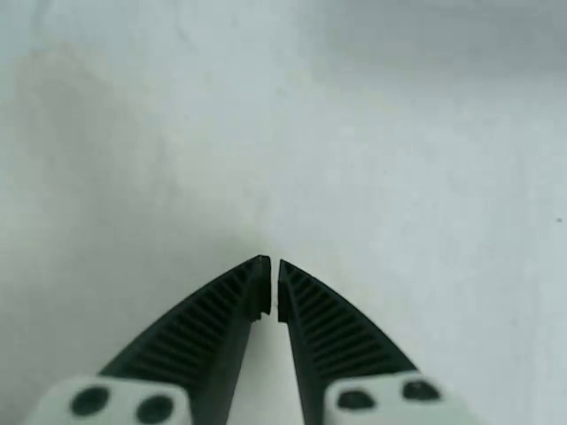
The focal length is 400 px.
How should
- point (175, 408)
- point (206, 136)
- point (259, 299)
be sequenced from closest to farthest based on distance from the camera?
point (175, 408) → point (259, 299) → point (206, 136)

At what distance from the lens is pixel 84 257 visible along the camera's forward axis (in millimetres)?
141

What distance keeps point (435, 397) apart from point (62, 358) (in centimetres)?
12.3

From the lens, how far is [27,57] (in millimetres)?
149

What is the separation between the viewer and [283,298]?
0.379 feet

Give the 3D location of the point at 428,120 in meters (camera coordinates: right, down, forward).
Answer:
(0.048, -0.033, 0.142)

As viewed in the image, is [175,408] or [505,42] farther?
[505,42]

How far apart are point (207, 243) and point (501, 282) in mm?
101

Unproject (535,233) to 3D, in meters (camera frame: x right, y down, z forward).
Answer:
(0.083, 0.007, 0.137)

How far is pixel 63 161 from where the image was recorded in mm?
145

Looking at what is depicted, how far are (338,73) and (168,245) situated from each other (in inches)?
3.40

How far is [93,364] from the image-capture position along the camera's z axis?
0.137m

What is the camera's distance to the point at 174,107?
5.73 inches

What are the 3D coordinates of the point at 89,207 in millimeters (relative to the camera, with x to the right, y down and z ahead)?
(-72, -2, 142)

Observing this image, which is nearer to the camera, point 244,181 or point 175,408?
point 175,408

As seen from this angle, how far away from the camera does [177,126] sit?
5.70 inches

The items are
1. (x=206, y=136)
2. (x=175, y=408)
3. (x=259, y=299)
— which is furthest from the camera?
(x=206, y=136)

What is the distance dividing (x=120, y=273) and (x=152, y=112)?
5.9 cm

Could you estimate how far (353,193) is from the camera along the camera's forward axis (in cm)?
14.0

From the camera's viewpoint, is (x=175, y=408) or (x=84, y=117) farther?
(x=84, y=117)

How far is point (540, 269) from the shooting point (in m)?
0.136

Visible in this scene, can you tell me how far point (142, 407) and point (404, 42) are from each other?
0.139 metres

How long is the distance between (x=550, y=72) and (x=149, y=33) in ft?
0.480
